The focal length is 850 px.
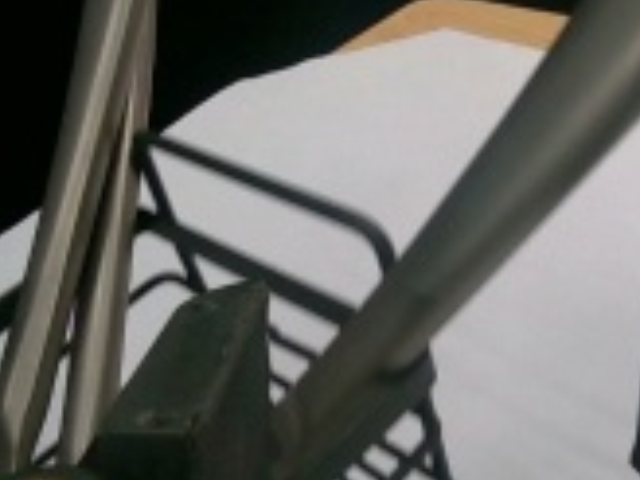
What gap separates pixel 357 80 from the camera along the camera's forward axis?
493 millimetres

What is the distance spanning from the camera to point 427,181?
0.395 m

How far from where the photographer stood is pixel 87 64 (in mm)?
167

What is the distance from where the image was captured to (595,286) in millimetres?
312

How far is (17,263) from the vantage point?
0.437 metres

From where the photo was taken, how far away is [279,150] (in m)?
0.452

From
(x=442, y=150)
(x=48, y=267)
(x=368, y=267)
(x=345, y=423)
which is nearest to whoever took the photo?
(x=345, y=423)

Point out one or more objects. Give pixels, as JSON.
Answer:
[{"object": "slanted steel utensil handle", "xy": [575, 95]}]

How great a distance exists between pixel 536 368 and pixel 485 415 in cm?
2.6

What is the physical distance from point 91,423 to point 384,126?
309 millimetres

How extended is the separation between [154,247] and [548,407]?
0.722 feet

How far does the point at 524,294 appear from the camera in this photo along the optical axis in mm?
318

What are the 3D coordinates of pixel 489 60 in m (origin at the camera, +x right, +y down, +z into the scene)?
(0.095, -0.100, 0.475)

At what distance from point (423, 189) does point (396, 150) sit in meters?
0.042

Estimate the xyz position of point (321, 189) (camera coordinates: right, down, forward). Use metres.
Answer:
(0.002, -0.024, 0.411)

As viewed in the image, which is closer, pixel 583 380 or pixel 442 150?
pixel 583 380

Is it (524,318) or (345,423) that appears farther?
(524,318)

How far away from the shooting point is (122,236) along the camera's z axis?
16.8 cm
